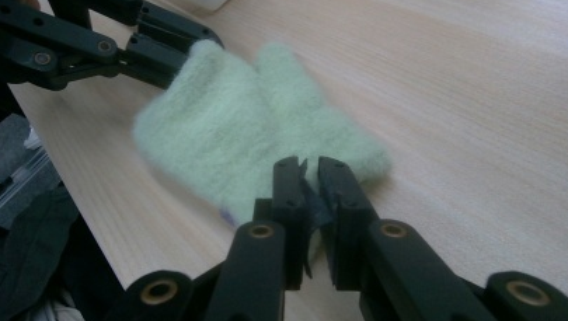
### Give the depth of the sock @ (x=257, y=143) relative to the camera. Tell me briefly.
10.0 cm or so.

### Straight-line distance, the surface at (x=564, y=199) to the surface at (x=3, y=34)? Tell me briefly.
Somewhere around 20.9 cm.

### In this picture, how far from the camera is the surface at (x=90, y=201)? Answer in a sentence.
It's roughly 16.2 cm from the lens.

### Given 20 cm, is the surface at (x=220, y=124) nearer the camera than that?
yes

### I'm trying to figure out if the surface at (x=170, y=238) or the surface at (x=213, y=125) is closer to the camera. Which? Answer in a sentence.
The surface at (x=213, y=125) is nearer.

